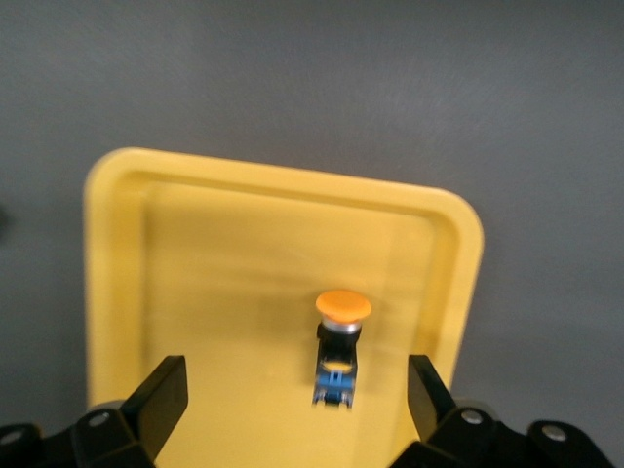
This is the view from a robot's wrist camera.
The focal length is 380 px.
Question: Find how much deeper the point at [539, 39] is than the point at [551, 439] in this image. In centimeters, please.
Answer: 14.9

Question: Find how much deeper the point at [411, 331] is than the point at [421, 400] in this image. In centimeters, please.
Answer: 16.4

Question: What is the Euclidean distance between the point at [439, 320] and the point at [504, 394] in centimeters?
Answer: 9.8

